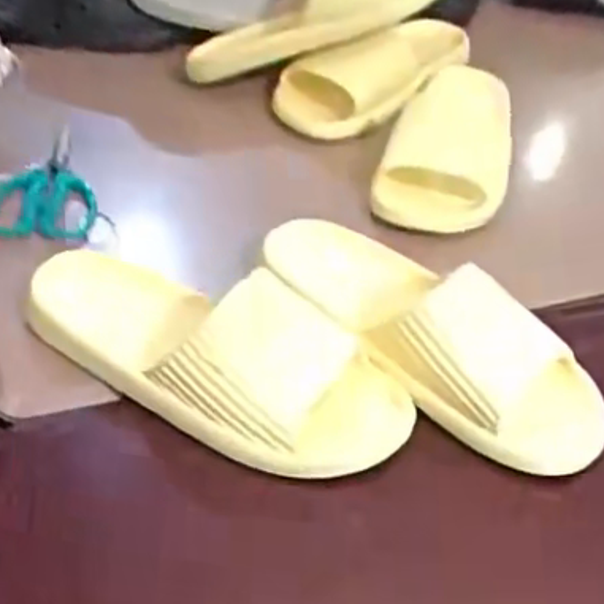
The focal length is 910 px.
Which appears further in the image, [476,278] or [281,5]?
[281,5]

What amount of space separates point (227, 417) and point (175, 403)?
0.121 ft

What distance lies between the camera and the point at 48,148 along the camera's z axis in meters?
0.760

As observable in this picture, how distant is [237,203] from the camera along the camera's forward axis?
769 mm

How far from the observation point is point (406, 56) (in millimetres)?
890

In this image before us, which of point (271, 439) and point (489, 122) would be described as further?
point (489, 122)

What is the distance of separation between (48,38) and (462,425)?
2.027 ft

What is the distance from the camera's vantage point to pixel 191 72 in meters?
0.890

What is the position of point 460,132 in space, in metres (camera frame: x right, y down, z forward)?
(0.135, -0.145, 0.807)

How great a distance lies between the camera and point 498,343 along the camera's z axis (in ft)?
1.866

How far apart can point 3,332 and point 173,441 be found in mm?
153

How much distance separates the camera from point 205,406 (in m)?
0.544

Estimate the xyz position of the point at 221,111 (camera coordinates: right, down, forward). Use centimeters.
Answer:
(-7.6, -17.7, 86.1)

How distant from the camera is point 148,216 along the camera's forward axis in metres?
0.757

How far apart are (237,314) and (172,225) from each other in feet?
0.716

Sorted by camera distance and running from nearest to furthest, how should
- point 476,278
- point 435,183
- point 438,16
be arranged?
point 476,278 → point 435,183 → point 438,16

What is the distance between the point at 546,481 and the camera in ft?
1.846

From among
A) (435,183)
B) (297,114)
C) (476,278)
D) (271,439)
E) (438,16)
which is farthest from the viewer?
(438,16)

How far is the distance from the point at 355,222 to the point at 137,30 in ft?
1.142

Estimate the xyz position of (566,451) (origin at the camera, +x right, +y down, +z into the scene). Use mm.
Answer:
(160, 91, 565)

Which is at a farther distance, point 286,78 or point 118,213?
point 286,78

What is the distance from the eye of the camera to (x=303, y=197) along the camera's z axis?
0.757m

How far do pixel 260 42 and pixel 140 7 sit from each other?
126mm
